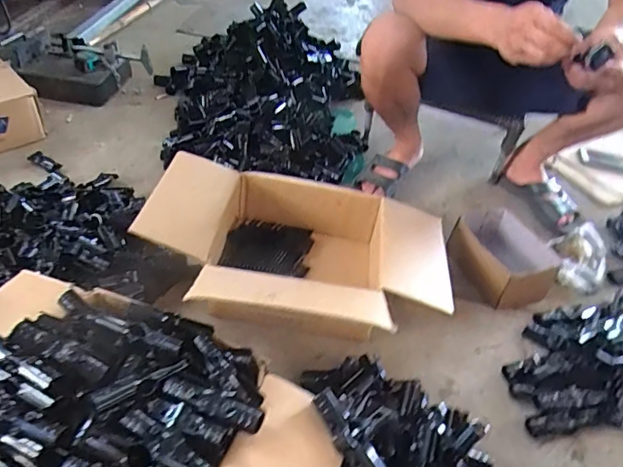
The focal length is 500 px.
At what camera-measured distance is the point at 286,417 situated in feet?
2.136

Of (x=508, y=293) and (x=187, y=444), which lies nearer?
(x=187, y=444)

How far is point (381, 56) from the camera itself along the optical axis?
1008 millimetres

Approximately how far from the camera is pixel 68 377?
60.0 centimetres

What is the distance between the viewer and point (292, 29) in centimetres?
158.6

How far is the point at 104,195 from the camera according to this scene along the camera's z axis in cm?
106.0

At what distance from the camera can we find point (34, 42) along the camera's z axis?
4.898ft

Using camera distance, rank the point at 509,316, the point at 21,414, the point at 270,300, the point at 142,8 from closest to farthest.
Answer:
the point at 21,414 < the point at 270,300 < the point at 509,316 < the point at 142,8

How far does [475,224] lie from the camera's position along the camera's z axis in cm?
117.8

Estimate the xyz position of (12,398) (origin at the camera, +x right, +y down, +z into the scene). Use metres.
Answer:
(-0.363, 0.200, 0.585)

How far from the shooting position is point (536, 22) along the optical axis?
77.3 centimetres

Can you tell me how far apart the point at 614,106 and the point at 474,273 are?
1.548 feet

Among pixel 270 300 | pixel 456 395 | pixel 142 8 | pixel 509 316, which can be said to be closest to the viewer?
pixel 270 300

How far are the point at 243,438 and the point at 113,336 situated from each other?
231mm

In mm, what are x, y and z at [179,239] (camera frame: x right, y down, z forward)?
(-228, 10, 846)

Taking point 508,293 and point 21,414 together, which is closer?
point 21,414

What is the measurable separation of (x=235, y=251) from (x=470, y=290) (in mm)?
507

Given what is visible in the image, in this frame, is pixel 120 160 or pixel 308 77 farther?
pixel 308 77

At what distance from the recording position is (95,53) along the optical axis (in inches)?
58.74

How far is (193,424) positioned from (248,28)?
50.60 inches

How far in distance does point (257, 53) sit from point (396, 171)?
0.609 meters

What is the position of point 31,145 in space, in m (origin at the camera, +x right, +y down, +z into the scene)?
(-0.723, -0.228, 1.250)

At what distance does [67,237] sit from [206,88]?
0.758 meters
